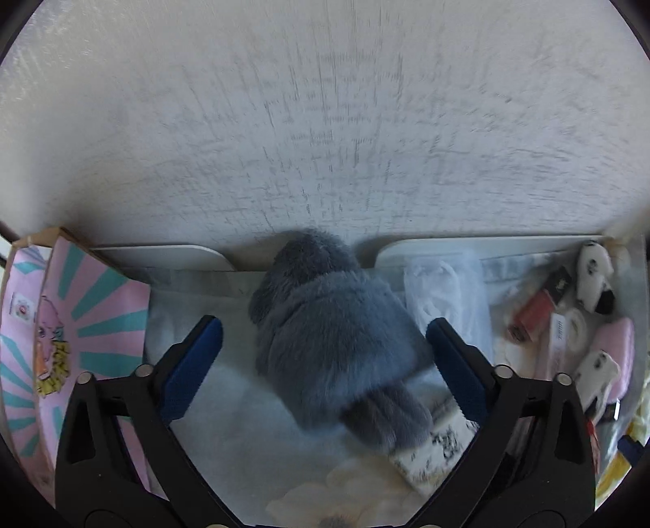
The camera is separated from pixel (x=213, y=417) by 6 in.
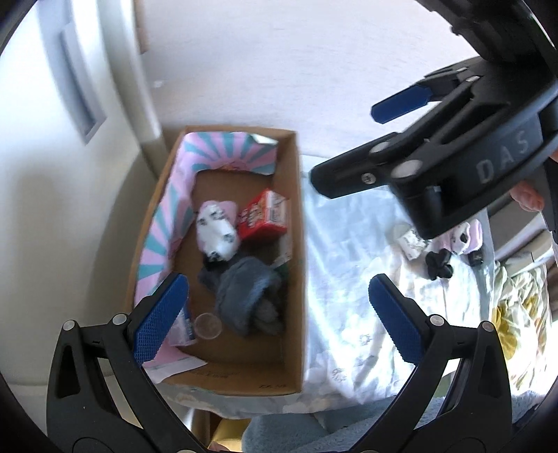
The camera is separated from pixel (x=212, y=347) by 10 in.
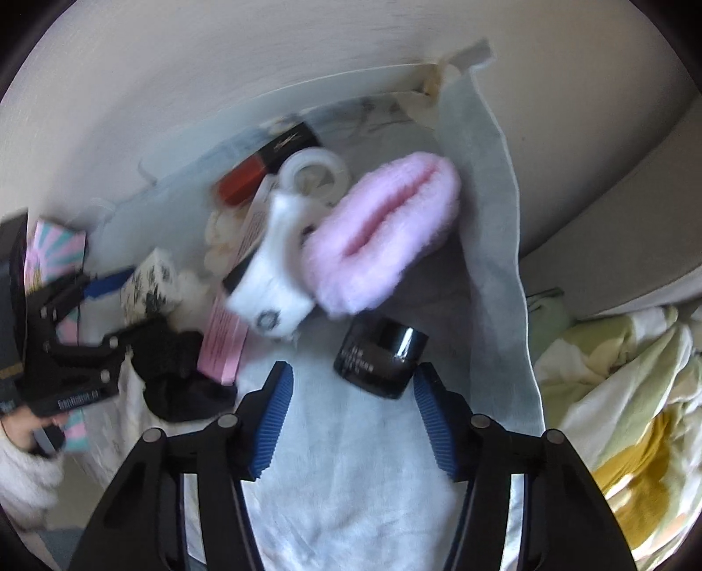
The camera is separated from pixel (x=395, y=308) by 5 in.
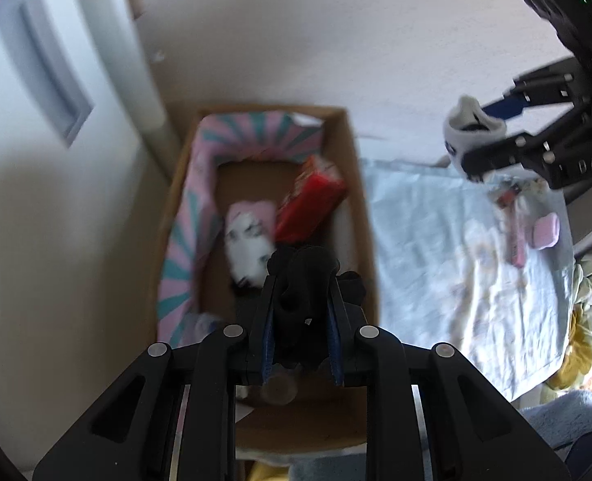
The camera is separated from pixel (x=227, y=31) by 7 in.
